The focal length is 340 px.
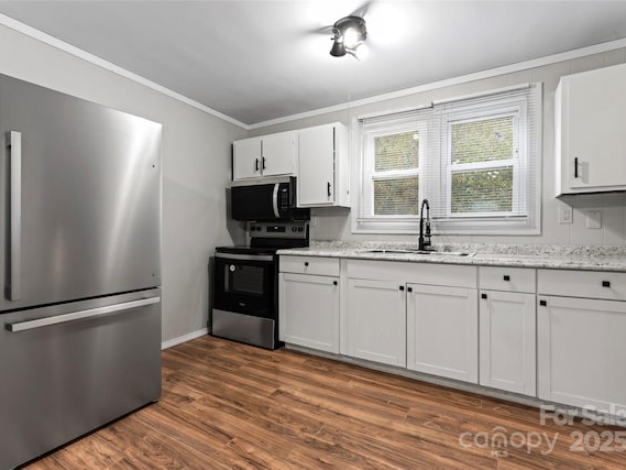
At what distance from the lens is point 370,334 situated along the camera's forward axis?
2.67 m

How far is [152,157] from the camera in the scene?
2.06 metres

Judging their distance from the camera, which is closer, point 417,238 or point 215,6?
point 215,6

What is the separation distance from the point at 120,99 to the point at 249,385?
244 centimetres

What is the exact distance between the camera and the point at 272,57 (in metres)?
2.52

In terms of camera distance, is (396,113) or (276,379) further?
(396,113)

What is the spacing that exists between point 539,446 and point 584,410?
0.48 metres

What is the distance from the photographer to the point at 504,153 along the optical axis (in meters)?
2.80

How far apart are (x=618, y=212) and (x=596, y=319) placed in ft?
2.97

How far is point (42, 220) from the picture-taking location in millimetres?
1558

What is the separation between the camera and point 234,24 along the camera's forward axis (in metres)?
2.11

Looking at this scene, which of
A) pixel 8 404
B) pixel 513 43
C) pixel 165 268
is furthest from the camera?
pixel 165 268

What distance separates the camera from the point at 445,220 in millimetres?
3004

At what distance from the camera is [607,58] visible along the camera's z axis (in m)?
2.41

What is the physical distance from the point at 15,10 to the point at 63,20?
23 centimetres

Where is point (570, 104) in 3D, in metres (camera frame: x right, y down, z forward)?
(1.62, -0.82, 2.18)

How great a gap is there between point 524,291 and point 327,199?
175 centimetres

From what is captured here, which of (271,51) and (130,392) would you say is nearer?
(130,392)

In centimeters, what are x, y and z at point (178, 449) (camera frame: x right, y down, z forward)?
(-68, 108, 168)

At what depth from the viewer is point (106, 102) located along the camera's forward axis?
8.42 ft

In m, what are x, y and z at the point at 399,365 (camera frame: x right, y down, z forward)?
(0.64, 0.98, 2.54)

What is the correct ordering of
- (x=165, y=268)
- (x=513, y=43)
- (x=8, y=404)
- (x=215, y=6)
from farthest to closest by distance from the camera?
(x=165, y=268) > (x=513, y=43) > (x=215, y=6) > (x=8, y=404)

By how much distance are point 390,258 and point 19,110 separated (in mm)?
2304
